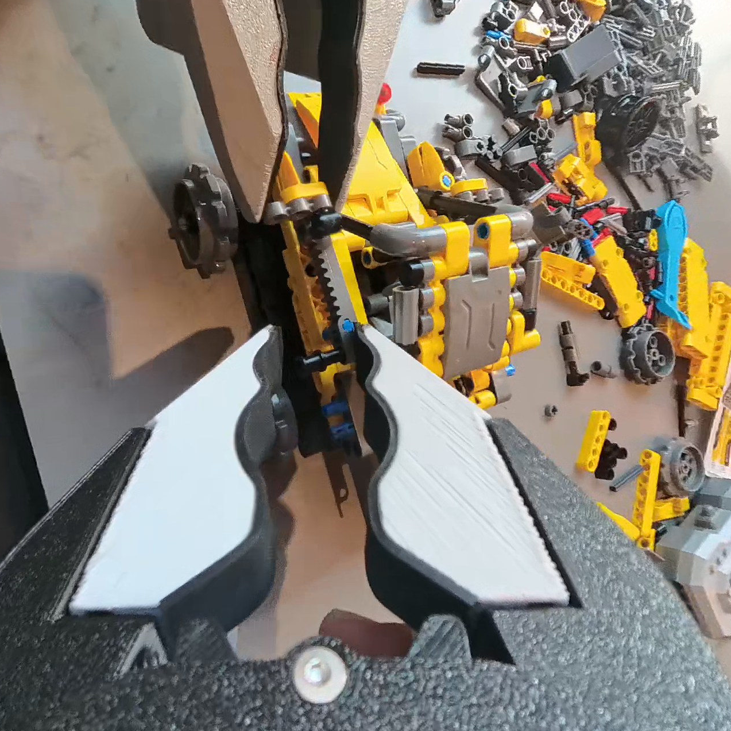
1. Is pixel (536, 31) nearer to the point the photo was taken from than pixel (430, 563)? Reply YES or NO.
NO
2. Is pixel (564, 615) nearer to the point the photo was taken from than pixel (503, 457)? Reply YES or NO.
YES
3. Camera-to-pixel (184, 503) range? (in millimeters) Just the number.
74
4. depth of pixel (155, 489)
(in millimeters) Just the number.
76
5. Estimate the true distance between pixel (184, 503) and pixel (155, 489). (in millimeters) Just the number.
6
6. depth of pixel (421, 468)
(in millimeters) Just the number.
85
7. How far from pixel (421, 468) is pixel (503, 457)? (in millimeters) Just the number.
16
